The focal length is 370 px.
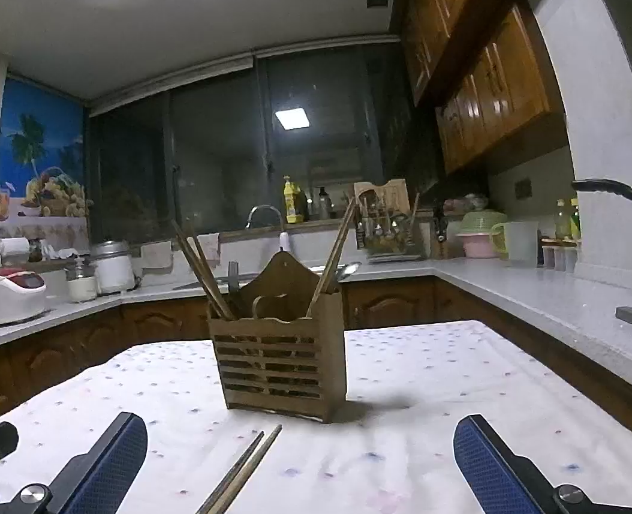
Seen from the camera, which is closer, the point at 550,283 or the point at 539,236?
the point at 550,283

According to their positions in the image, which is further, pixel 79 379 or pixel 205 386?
pixel 79 379

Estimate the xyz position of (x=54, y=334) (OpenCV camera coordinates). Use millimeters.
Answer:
(-979, 260, 1112)

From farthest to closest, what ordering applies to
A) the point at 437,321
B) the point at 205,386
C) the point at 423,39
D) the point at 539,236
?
the point at 423,39 → the point at 437,321 → the point at 539,236 → the point at 205,386

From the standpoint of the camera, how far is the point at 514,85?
0.966 meters

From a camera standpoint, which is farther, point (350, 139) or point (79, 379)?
point (350, 139)

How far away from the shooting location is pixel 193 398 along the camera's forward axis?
0.455m

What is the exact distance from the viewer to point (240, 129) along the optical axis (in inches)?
87.97

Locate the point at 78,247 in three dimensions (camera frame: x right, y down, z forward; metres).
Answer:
(-1.596, -0.116, 2.130)

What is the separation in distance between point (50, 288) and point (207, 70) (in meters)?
1.684

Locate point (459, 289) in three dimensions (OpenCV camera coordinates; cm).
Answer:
(43.0, 9.0, 105.1)

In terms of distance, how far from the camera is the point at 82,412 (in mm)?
402

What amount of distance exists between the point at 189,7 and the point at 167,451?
2.071m

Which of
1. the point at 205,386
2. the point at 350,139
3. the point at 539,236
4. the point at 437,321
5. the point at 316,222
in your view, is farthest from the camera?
the point at 350,139

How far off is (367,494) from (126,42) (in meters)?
2.393

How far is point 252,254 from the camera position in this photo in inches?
80.41

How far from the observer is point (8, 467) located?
241 millimetres

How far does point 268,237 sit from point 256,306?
1.657 meters

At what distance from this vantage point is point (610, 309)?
466 mm

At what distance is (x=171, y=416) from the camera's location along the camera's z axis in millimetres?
397

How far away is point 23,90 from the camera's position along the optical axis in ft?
5.201

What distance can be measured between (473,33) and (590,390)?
1268mm

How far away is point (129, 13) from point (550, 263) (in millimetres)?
2211
